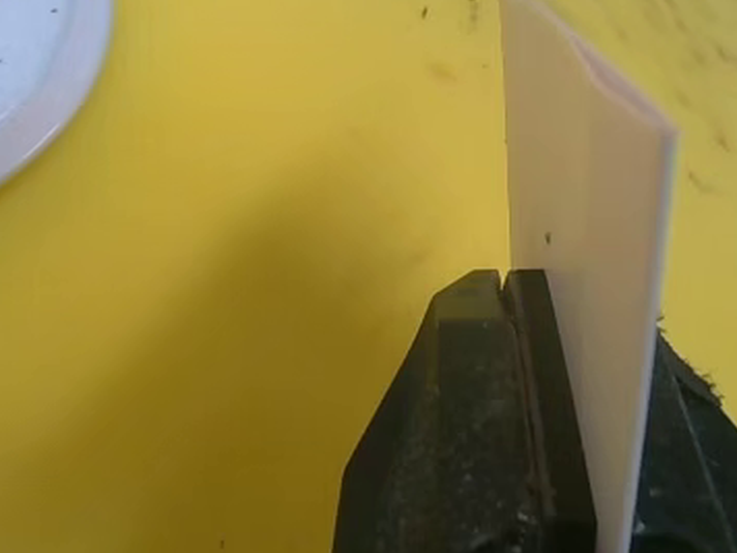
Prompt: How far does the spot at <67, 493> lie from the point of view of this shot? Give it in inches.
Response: I'd say 4.2 inches.

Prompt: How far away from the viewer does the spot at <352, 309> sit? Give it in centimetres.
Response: Looks like 14.3 centimetres.

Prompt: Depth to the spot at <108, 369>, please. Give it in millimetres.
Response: Maybe 117 millimetres.

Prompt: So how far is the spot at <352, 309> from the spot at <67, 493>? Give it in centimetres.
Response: I get 5.4 centimetres.

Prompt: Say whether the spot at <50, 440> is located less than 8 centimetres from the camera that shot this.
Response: no

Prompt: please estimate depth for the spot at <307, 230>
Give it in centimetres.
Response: The depth is 14.8 centimetres.

